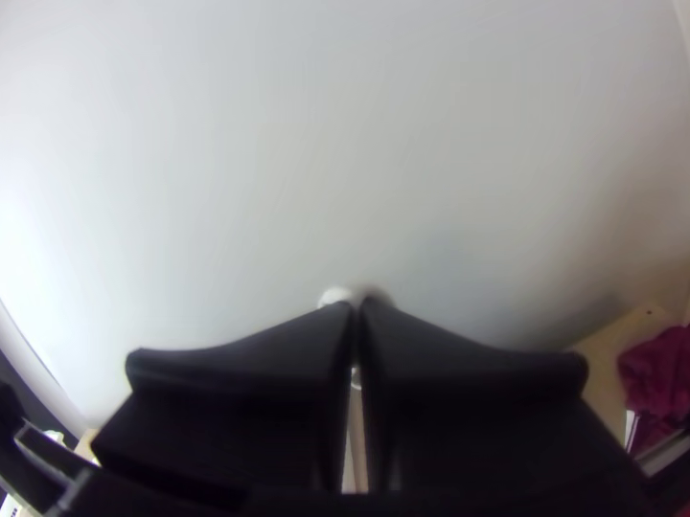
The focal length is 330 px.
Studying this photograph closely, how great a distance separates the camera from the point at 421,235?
397 millimetres

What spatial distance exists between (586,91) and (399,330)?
439 millimetres

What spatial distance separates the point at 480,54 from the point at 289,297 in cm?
39.3

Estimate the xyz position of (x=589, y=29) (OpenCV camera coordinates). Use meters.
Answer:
(0.317, -0.285, 0.255)

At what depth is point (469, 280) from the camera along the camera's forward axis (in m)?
0.42

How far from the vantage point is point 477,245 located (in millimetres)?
400

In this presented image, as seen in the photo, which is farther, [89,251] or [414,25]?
[89,251]

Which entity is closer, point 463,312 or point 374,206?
point 374,206

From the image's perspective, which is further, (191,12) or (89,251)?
(89,251)

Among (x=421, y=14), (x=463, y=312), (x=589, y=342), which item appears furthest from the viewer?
(x=463, y=312)

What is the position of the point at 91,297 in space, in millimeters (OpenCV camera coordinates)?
(-503, 95, 509)

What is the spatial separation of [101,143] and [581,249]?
0.73 metres

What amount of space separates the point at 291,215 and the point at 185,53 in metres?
0.25

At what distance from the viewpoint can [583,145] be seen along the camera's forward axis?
12.95 inches

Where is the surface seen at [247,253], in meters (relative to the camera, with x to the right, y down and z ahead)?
(-0.129, -0.005, 0.424)

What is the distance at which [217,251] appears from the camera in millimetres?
426

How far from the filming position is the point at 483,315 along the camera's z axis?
0.45 m

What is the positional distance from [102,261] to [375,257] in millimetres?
466

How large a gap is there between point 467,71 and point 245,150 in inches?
10.72

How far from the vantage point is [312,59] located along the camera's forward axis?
1.011ft

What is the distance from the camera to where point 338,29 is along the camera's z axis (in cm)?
29.0

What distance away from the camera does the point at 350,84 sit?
0.32 m

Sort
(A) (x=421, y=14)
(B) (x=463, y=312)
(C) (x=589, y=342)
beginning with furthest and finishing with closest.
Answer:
(B) (x=463, y=312), (C) (x=589, y=342), (A) (x=421, y=14)
